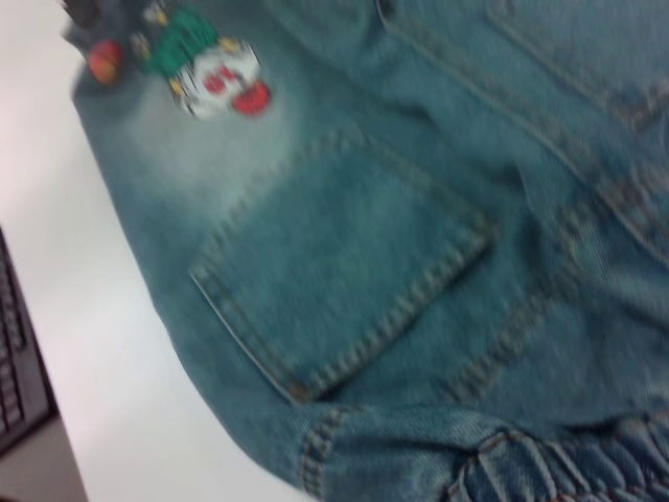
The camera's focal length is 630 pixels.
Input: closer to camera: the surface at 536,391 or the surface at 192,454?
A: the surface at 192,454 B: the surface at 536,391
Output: B: the surface at 536,391
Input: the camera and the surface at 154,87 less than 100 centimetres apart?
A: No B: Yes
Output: B: Yes
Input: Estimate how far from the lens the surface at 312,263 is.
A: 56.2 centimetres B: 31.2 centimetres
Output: B: 31.2 centimetres
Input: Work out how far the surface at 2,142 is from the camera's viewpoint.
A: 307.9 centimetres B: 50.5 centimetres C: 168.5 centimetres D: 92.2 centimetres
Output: B: 50.5 centimetres
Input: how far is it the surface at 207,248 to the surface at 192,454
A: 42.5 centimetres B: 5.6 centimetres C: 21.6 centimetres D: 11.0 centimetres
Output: D: 11.0 centimetres
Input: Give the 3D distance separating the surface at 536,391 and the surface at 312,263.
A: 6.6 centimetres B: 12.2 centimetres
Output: B: 12.2 centimetres
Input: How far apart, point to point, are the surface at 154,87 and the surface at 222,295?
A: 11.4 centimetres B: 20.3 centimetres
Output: B: 20.3 centimetres
